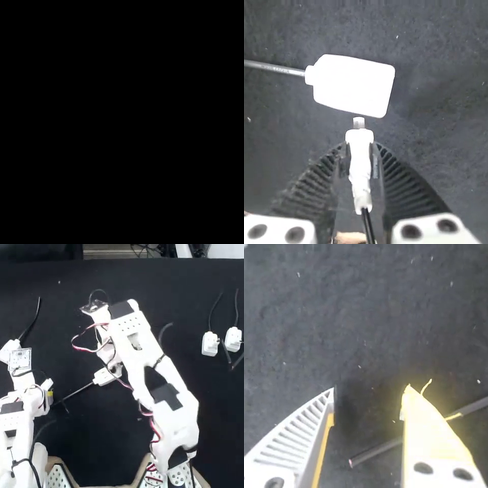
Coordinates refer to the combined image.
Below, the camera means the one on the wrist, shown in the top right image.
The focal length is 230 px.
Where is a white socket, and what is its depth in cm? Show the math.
Position in the image: (352, 85)
Edges: (304, 75), (390, 93)
Size in the image = sqrt((390 - 304)^2 + (93 - 75)^2) = 88 px
True size: about 5.7 cm
Distance = focal length * true size / size in the image = 230 * 5.7 / 88 = 14.9 cm
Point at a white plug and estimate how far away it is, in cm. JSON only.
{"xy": [359, 158], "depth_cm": 12.4}
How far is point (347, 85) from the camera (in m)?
0.141
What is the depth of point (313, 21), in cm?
14.0
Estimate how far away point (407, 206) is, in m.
0.085
